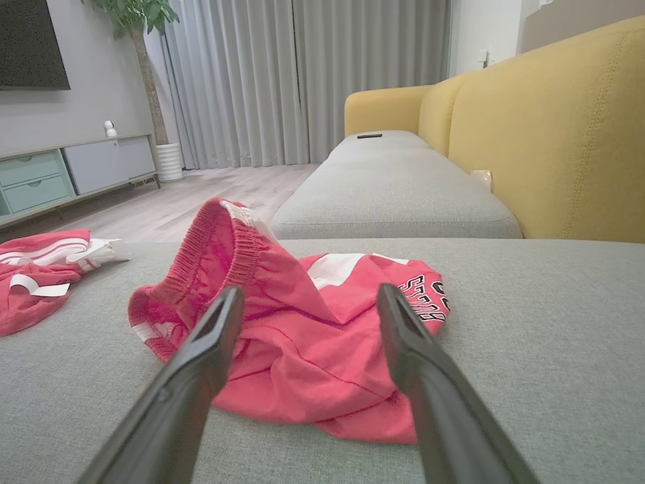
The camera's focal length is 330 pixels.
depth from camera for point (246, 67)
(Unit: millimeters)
Around 3720 millimetres.
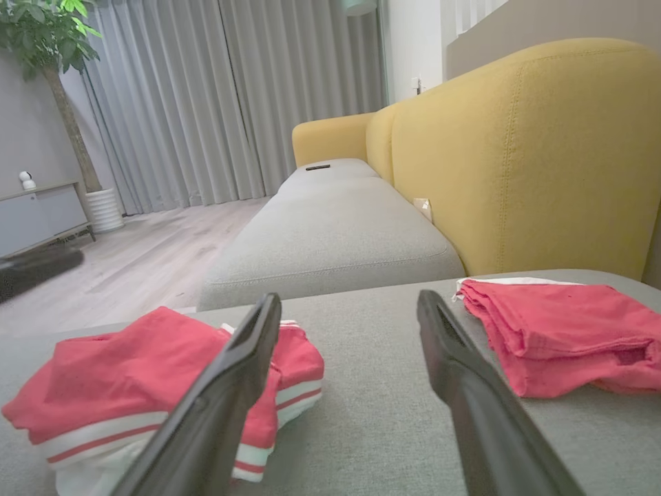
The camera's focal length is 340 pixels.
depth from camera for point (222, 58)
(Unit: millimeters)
Around 3526 millimetres.
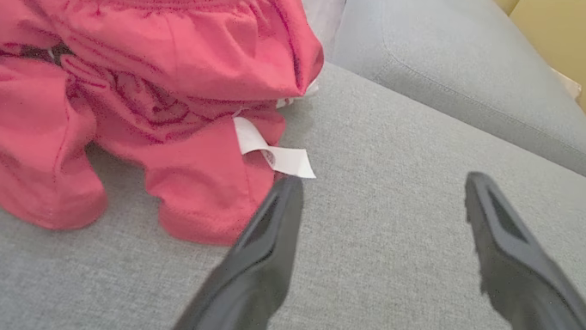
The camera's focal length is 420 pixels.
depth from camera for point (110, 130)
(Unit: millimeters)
Around 248 millimetres.
